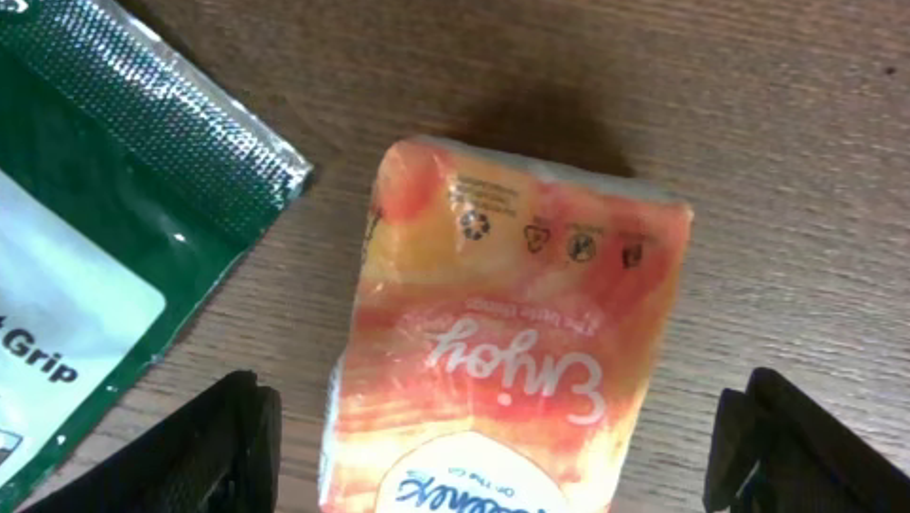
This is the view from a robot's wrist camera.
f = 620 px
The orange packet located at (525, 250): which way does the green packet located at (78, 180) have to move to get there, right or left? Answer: right
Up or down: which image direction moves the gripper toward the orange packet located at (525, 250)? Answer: up
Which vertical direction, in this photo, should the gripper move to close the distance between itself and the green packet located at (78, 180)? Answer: up
